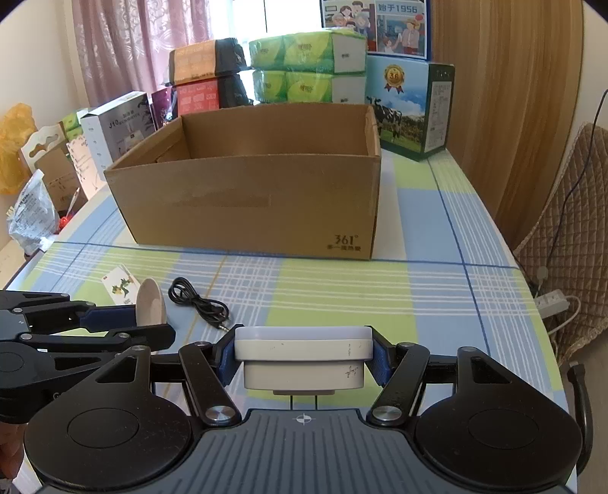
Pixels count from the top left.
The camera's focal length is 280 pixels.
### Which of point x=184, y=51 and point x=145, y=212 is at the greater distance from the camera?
Point x=184, y=51

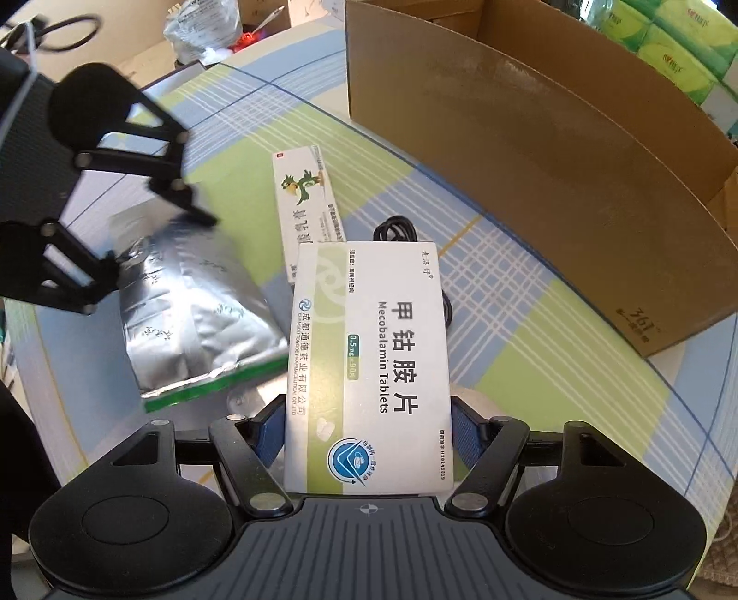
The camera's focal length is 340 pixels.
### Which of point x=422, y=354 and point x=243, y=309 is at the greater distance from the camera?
Point x=243, y=309

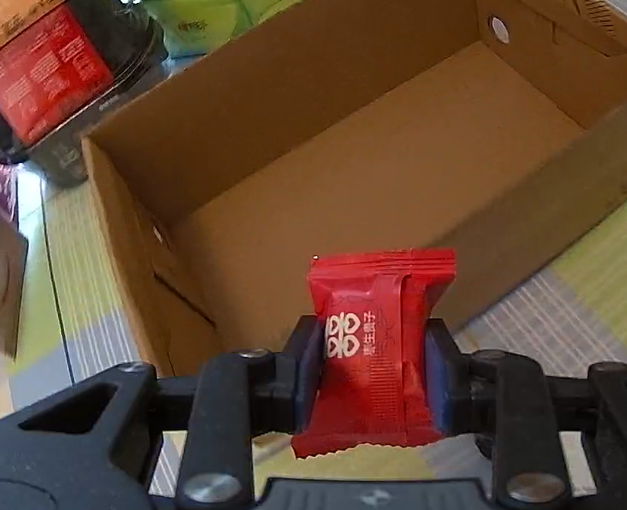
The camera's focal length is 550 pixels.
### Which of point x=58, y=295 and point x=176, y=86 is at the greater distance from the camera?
Point x=58, y=295

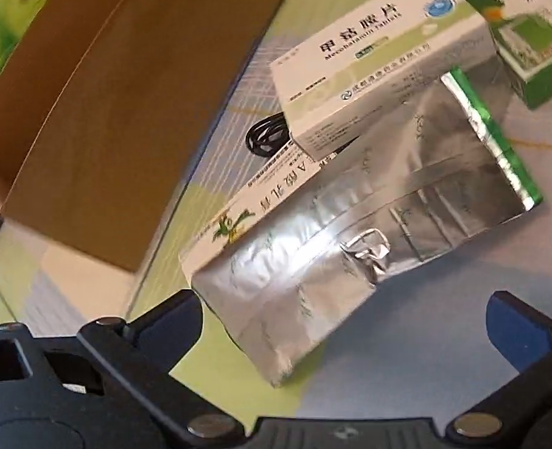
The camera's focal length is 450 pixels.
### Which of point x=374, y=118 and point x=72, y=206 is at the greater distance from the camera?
Point x=72, y=206

